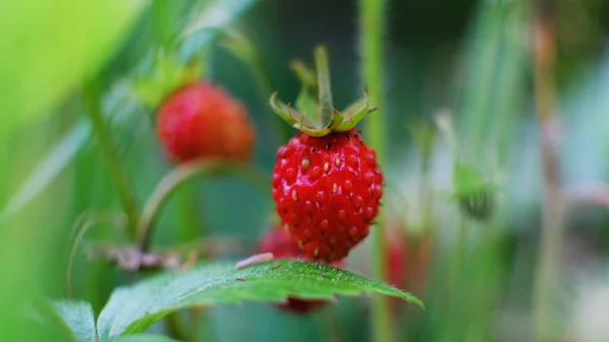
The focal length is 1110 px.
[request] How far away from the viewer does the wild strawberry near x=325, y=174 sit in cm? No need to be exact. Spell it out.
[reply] thirteen centimetres
